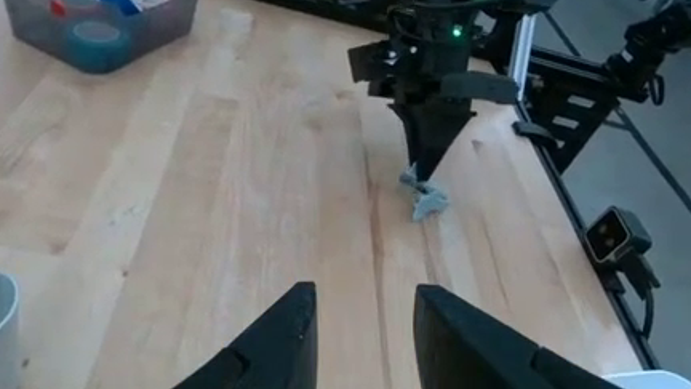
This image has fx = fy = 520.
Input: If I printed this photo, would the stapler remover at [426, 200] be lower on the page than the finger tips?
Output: no
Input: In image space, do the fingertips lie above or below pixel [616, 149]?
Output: below
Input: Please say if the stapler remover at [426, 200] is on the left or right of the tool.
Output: right
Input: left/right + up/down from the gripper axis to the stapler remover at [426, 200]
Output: right 9.4 cm, then down 10.5 cm
